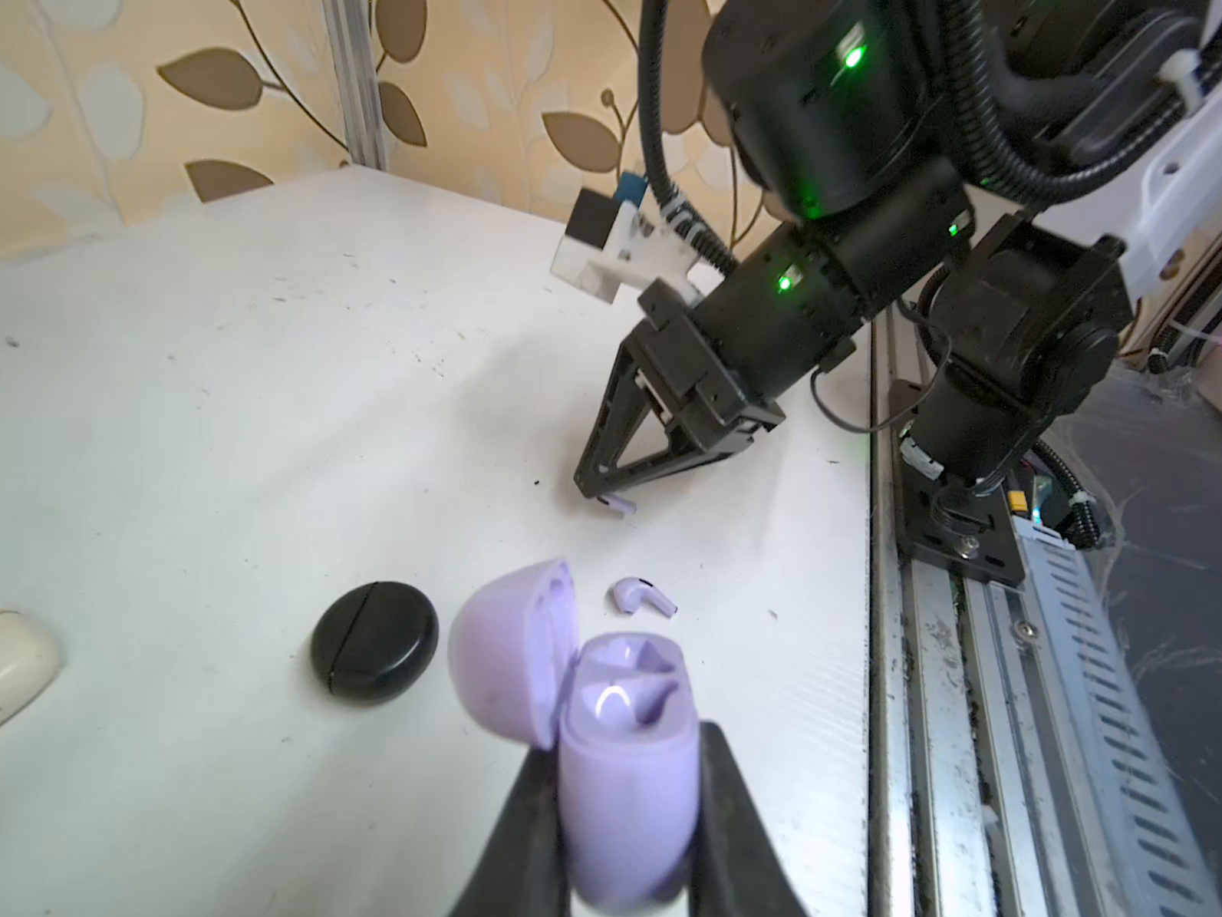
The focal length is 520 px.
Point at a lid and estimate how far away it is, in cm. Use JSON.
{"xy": [516, 631], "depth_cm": 7.7}
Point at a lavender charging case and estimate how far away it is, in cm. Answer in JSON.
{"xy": [603, 701], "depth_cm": 7.6}
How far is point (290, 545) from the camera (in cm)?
26.3
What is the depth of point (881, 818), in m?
0.208
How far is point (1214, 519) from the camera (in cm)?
37.4
